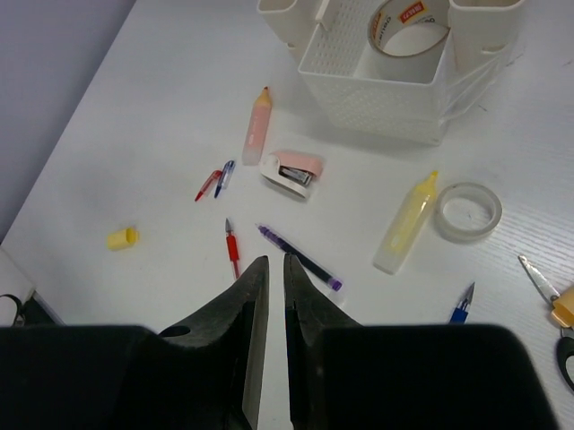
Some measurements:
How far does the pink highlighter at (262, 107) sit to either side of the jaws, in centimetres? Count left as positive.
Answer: 2.6
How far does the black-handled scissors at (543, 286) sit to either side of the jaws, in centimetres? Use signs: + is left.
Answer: -20.5
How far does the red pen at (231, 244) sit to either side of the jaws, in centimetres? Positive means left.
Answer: 5.9
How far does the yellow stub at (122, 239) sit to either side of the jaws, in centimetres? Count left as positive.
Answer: 21.6
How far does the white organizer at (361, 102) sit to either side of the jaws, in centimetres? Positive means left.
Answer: -7.2
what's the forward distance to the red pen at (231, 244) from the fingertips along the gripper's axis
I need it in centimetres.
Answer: 15.6
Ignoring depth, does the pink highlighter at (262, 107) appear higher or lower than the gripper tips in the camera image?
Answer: higher
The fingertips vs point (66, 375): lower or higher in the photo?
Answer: higher
